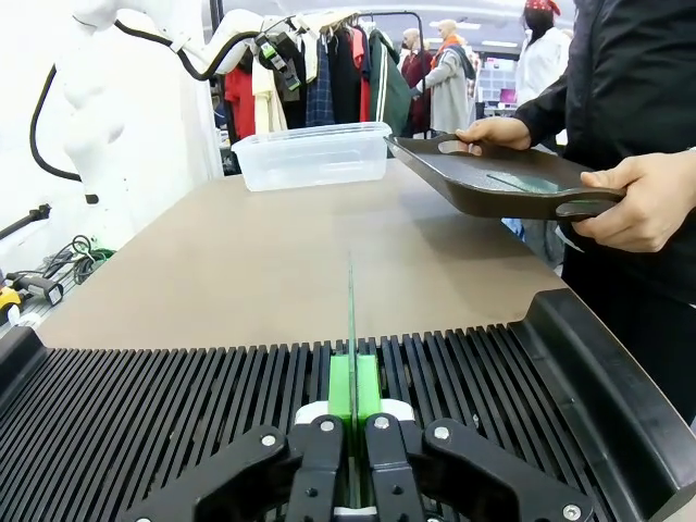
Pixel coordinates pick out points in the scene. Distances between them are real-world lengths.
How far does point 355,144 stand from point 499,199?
471mm

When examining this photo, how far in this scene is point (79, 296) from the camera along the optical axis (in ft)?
1.346

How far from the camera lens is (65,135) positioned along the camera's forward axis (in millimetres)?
701

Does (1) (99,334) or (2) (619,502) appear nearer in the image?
(2) (619,502)

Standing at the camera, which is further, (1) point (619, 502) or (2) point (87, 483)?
(2) point (87, 483)

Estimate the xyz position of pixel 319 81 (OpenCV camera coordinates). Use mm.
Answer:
(-142, -907, 1729)

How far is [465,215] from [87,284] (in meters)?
0.536

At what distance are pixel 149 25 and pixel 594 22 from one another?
1.007 m

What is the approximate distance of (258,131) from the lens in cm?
190.9

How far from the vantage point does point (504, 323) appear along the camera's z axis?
0.300 meters

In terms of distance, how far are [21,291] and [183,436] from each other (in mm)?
866

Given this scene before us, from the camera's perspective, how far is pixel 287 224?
57.0 centimetres

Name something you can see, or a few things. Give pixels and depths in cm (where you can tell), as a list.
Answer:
- rack [163, 401]: 23.3 cm
- tray [477, 190]
- box [315, 153]: 74.1 cm
- held PCB [352, 315]

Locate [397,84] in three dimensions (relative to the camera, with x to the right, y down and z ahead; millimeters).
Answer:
(234, -894, 1734)

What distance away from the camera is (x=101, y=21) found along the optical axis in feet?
2.245

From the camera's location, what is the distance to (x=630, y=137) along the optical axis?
1.205 feet

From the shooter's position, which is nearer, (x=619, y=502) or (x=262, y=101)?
(x=619, y=502)

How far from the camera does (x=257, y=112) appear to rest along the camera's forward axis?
1.853 metres
